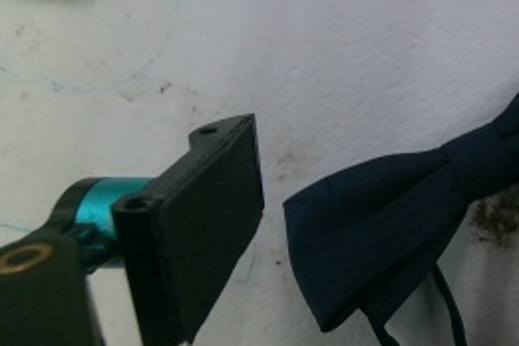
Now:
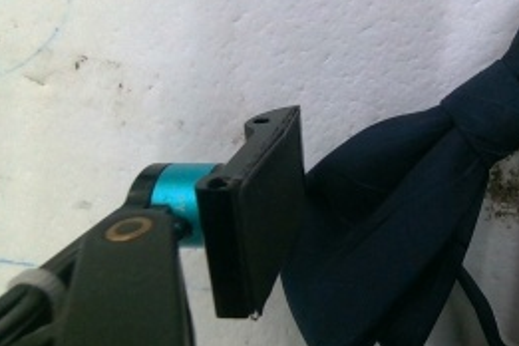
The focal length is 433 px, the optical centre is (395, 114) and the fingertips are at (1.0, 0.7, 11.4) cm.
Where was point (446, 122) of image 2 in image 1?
[442, 159]
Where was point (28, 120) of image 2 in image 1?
[115, 128]
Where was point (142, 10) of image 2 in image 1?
[221, 54]
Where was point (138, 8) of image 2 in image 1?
[218, 52]
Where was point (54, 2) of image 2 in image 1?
[154, 41]
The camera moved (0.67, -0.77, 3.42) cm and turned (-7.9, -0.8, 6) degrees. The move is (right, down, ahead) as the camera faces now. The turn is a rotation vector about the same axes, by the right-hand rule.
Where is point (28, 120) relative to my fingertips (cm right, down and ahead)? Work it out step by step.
In image 1: (115, 128)
Lens distortion: small
Without the rotation = (115, 128) rotated by (7.9, 0.8, -6) degrees = (123, 97)
Shift in x = 123 - 28 = 95 px
Pixels from centre = 123 - 395 = -272 px
Depth = (focal length × move right - pixels from centre × move ahead) / shift = (433 × 0.67 - (-272) × 3.42) / 95 = (290.11 - (-930.24)) / 95 = 1220.35 / 95 = 12.8 cm
Right of the camera ≈ -11.0 cm
Down from the camera ≈ 0.2 cm
Offset = (right, down, depth) - fingertips = (-11.0, 0.2, 12.8) - (1.0, 0.7, 11.4) = (-12.0, -0.5, 1.4) cm
Would closing now pinch that exact spot? no
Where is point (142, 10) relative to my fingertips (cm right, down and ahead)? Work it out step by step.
In image 1: (221, 54)
Lens distortion: small
Without the rotation = (221, 54) rotated by (7.9, 0.8, -6) degrees = (215, 11)
Shift in x = 215 - 142 = 73 px
Pixels from centre = 215 - 395 = -180 px
Depth = (focal length × move right - pixels from centre × move ahead) / shift = (433 × 0.67 - (-180) × 3.42) / 73 = (290.11 - (-615.6)) / 73 = 905.71 / 73 = 12.4 cm
Right of the camera = (x - centre x) × depth / focal length = (142 - 395) × 12.4 / 433 = -7.2 cm
Down from the camera = (y - centre y) × depth / focal length = (10 - 114) × 12.4 / 433 = -3.0 cm
Offset = (right, down, depth) - fingertips = (-7.2, -3.0, 12.4) - (1.0, 0.7, 11.4) = (-8.2, -3.7, 1.0) cm
Would closing now pinch that exact spot? no
